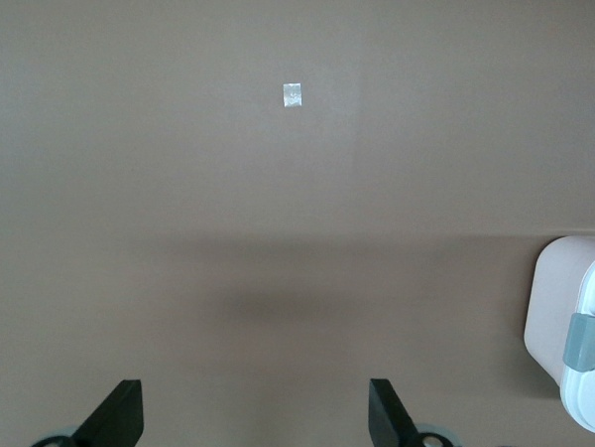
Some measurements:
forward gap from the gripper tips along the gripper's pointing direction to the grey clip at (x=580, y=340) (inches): 10
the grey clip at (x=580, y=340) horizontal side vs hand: right
